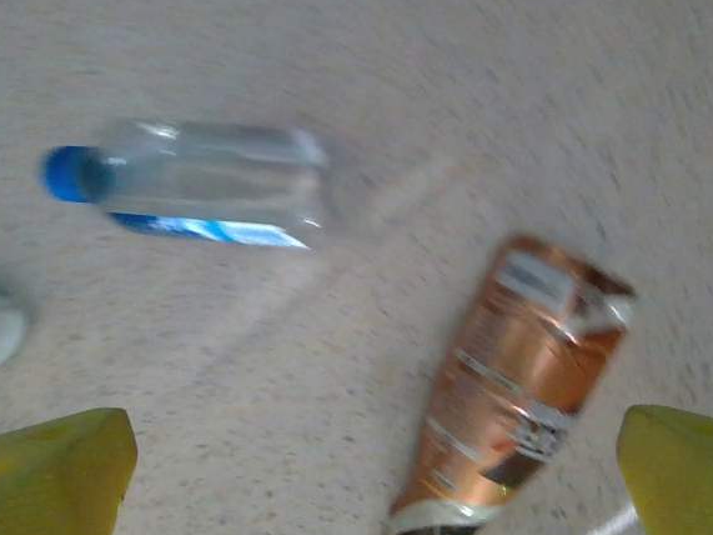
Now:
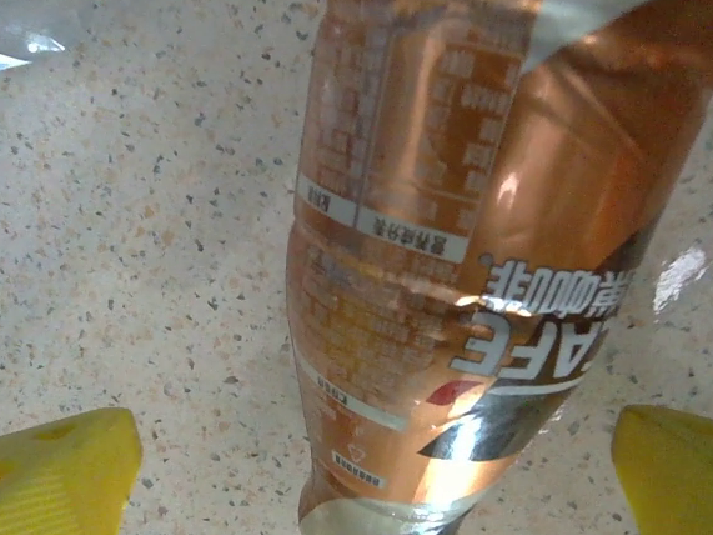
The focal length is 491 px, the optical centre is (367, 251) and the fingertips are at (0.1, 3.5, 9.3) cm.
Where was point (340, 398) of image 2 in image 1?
[450, 440]
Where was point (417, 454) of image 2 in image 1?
[477, 473]
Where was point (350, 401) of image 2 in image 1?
[455, 442]
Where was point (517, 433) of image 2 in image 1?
[521, 476]
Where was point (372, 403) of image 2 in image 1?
[466, 444]
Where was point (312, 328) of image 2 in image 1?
[447, 407]
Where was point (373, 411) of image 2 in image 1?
[465, 448]
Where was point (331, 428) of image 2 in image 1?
[438, 456]
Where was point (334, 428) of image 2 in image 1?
[440, 456]
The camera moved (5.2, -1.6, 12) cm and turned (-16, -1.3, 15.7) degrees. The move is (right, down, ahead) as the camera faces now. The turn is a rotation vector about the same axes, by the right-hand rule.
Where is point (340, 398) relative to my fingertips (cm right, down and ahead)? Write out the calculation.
Same point in image 1: (450, 440)
Lens distortion: small
Without the rotation = (450, 440) rotated by (16, 1.3, -15.7) degrees = (484, 268)
Disparity in x = 484 − 340 = 144 px
Pixels from centre = 484 − 367 = 117 px
Depth = (focal length × move right − pixels from centre × move ahead) / disparity = (491 × 5.2 − 117 × 12) / 144 = (2553.2 − 1404) / 144 = 1149.2 / 144 = 8.0 cm
Right of the camera = (x − centre x) × depth / focal length = (340 − 367) × 8.0 / 491 = -0.4 cm
Down from the camera = (y − centre y) × depth / focal length = (398 − 251) × 8.0 / 491 = 2.4 cm
Offset = (right, down, depth) − fingertips = (-0.4, 2.4, 8.0) − (0.1, 3.5, 9.3) = (-0.5, -1.1, -1.3) cm
Between the fingers? maybe
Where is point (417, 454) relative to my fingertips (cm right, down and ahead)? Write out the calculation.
Same point in image 1: (477, 473)
Lens distortion: small
Without the rotation = (477, 473) rotated by (16, 1.3, -15.7) degrees = (515, 289)
Disparity in y = 289 − 454 = -165 px
Pixels from centre = 289 − 251 = 38 px
Depth = (focal length × move down − pixels from centre × move ahead) / disparity = (491 × (-1.6) − 38 × 12) / (-165) = (-785.6 − 456) / (-165) = -1241.6 / (-165) = 7.5 cm
Right of the camera = (x − centre x) × depth / focal length = (417 − 367) × 7.5 / 491 = 0.8 cm
Down from the camera = (y − centre y) × depth / focal length = (454 − 251) × 7.5 / 491 = 3.1 cm
Offset = (right, down, depth) − fingertips = (0.8, 3.1, 7.5) − (0.1, 3.5, 9.3) = (0.7, -0.4, -1.8) cm
Between the fingers? maybe
